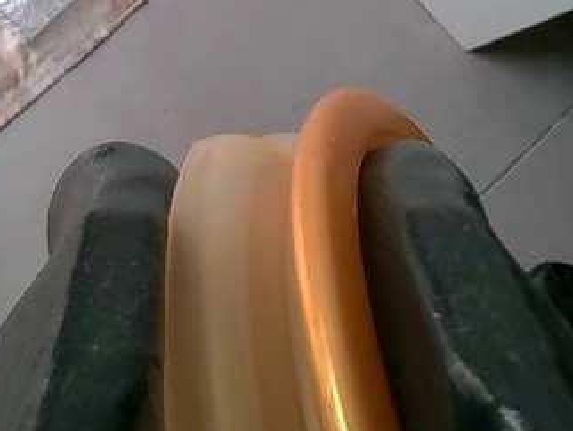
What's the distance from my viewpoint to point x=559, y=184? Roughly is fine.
Around 69cm

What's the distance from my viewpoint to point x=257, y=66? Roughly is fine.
Around 64cm

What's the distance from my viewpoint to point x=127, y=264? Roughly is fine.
Around 7cm

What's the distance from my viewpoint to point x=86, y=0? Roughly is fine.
Around 60cm

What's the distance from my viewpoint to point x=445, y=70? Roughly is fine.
Around 66cm

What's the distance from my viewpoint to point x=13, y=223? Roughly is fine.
Around 62cm

